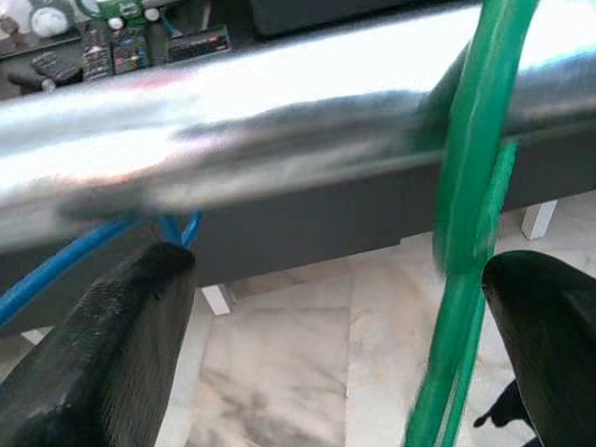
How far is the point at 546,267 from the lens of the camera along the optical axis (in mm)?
81

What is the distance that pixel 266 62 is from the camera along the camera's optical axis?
0.09 m

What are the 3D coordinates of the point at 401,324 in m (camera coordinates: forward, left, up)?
(0.944, -0.216, -0.210)

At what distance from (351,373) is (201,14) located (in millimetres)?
698

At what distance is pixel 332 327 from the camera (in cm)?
97.1

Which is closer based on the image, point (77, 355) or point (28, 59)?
point (77, 355)

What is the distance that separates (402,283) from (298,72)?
965 millimetres

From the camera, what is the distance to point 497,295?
91mm

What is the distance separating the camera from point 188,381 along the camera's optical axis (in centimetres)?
94.9

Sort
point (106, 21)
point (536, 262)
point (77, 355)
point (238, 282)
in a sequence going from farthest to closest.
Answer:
point (238, 282) > point (106, 21) > point (536, 262) > point (77, 355)

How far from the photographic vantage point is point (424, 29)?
8.3 cm

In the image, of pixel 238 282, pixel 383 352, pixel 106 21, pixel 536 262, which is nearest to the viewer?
pixel 536 262

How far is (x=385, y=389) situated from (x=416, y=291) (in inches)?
8.96

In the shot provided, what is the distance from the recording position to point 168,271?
0.289 ft

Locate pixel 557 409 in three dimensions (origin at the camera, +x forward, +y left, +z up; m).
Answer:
(0.071, -0.041, -0.030)

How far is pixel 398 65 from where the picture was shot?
0.271 ft

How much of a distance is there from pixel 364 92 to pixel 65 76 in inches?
29.40

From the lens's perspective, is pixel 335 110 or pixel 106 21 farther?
pixel 106 21

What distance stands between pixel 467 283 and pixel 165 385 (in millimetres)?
59

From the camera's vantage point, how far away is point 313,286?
1052 millimetres

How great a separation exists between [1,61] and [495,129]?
0.96 metres

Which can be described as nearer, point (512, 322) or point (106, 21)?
point (512, 322)

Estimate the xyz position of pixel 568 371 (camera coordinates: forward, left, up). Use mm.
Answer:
(68, -41, -23)
